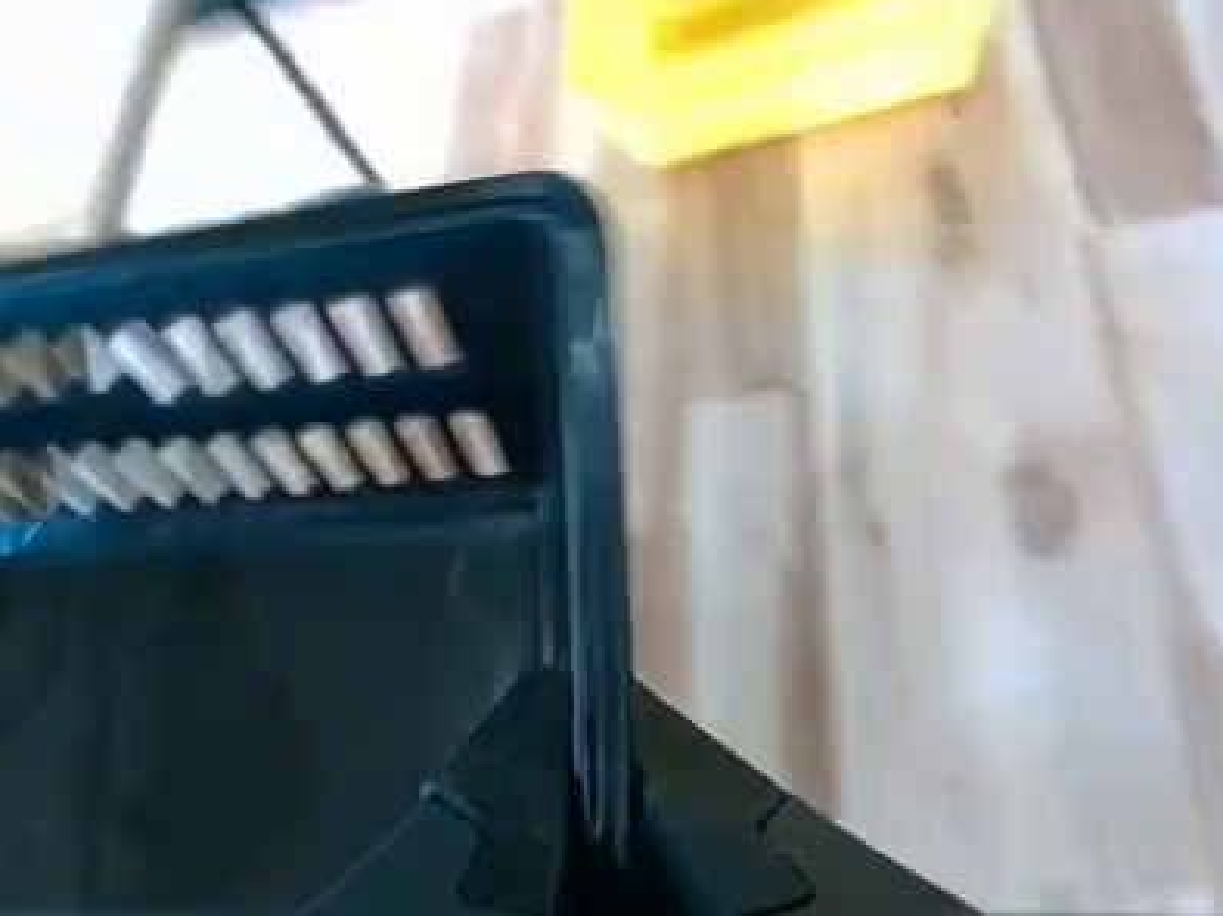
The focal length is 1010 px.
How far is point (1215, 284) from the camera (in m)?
0.313
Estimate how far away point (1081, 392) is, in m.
0.317
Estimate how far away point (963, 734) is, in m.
0.290
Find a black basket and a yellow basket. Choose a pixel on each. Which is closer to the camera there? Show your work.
Black basket: at (103, 644), depth ~ 17.1 cm
Yellow basket: at (718, 63), depth ~ 37.7 cm
Depths: 17.1 < 37.7
Closer: black basket
